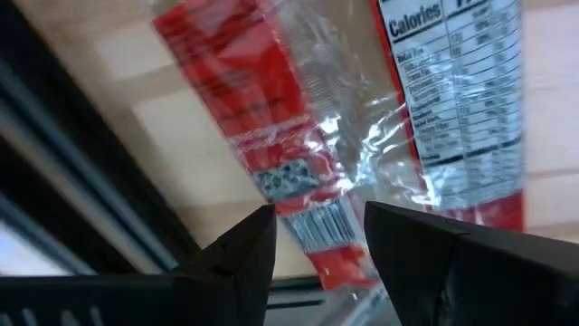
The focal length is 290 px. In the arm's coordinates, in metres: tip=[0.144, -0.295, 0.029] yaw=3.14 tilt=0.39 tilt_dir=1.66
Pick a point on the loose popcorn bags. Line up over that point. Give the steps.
Loose popcorn bags: at (298, 172)
Where the gripper would land: (306, 121)
Gap right in the picture ≈ -0.004 m
Gap up in the picture ≈ -0.036 m
Picture right, in the arm's axes = (cos(yaw), sin(yaw)) = (cos(3.14), sin(3.14)) = (-1.000, 0.002)
Picture up, in the arm's axes = (-sin(yaw), cos(yaw)) = (-0.002, -1.000)
Move = gap right · picture right + gap up · picture up = -0.004 · (-1.000, 0.002) + (-0.036) · (-0.002, -1.000) = (0.004, 0.036) m
New position = tip + move = (0.144, -0.295) + (0.004, 0.036) = (0.148, -0.259) m
Distance to move = √(0.004² + 0.036²) = 0.036 m
Already lined up (within 0.02 m)? 0.036 ≥ 0.02, so no
